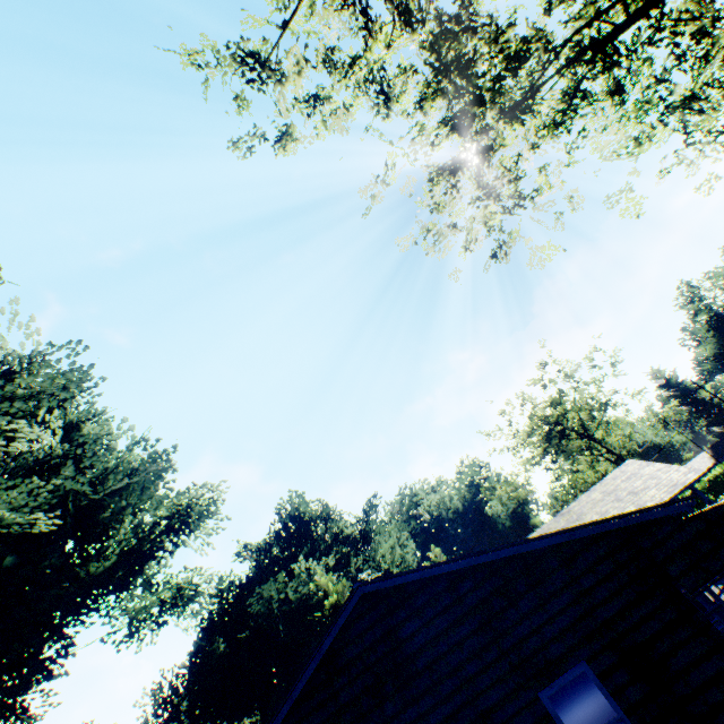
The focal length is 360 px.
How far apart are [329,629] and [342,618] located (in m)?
0.34

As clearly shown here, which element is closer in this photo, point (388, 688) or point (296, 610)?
point (388, 688)

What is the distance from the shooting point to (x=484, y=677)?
6.93 metres

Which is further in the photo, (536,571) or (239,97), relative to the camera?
(239,97)

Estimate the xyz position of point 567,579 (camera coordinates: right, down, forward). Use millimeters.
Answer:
(4012, 4256, 7074)

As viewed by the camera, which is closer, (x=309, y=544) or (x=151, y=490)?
(x=151, y=490)

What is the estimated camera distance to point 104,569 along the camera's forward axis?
25.7 metres

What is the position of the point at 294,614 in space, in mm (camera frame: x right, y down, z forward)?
(-7304, 27435, 39281)

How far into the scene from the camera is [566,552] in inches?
286

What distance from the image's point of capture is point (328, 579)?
34.8 metres

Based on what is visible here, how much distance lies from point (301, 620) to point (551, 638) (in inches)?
1543

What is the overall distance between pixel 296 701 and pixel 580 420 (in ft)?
147

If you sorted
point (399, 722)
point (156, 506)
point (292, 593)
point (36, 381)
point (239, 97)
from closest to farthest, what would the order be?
point (399, 722) → point (239, 97) → point (36, 381) → point (156, 506) → point (292, 593)

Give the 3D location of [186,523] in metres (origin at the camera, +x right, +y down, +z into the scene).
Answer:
(-13.68, 12.54, 28.16)

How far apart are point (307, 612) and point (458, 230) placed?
38.5 meters

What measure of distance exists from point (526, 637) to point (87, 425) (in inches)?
1198

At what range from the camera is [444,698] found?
7.04m

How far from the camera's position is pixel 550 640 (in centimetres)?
678

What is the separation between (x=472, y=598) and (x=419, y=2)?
1317cm

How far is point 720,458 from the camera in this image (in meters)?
63.6

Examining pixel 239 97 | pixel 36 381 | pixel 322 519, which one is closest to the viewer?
pixel 239 97

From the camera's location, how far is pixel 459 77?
35.4 ft

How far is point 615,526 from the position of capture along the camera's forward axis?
265 inches
